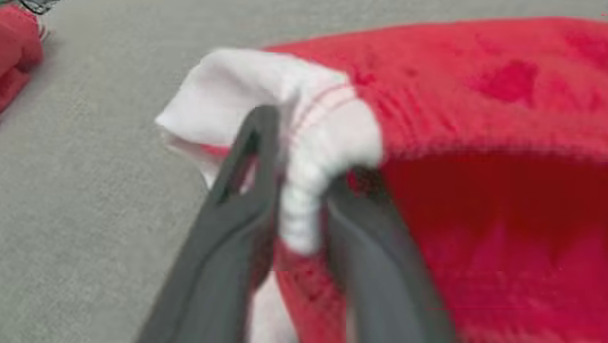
Point (108,169) sits 10.3 inches from the camera.
Depth comparison of point (136,228) and point (93,136): the farther is point (93,136).
Point (257,24) is at a depth of 12.0 inches.
